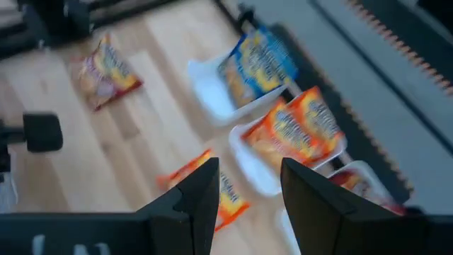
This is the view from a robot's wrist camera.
A scan reads the image's pixels row by row starting from the bottom. Which does it reach first, the blue Maruchan noodle packet at column 257, row 69 or the orange-red packet at column 277, row 137?
Answer:
The orange-red packet.
If the orange-red packet at column 277, row 137 were slid left in the camera's view with the gripper held still, would the two get closer?
Answer:
Yes.
If the image is covered over from the bottom upward, is the orange-red packet at column 277, row 137 hidden before the blue Maruchan noodle packet at column 257, row 69?
Answer:
Yes.
